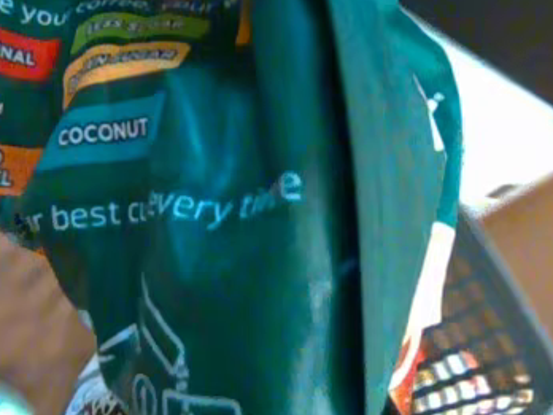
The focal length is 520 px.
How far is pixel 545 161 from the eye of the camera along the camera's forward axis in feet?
3.287

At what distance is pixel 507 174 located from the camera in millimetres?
995

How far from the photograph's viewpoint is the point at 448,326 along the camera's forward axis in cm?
66.4

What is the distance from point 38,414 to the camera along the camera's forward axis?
1.569 ft

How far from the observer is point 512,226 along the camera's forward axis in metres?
1.212

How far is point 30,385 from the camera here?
0.487 meters
